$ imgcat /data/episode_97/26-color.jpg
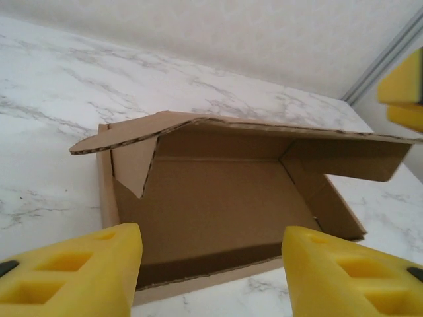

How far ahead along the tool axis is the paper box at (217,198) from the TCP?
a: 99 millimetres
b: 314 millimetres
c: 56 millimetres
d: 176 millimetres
d: 176 millimetres
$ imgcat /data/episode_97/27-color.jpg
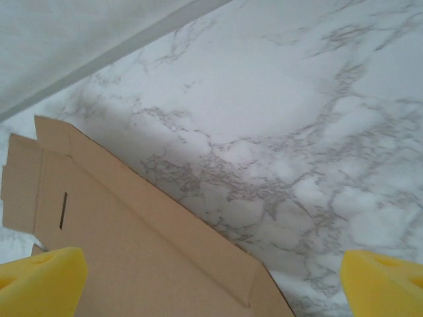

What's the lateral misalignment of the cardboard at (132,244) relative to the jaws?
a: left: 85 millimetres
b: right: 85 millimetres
a: left: 85 millimetres
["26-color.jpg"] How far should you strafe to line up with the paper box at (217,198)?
right: 4 millimetres
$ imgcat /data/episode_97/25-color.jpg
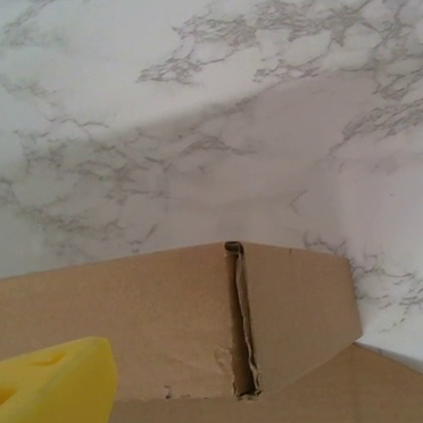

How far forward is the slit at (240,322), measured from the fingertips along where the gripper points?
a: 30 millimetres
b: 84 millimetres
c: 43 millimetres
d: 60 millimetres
c: 43 millimetres
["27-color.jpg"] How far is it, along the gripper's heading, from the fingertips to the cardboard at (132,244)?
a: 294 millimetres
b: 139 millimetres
b: 139 millimetres
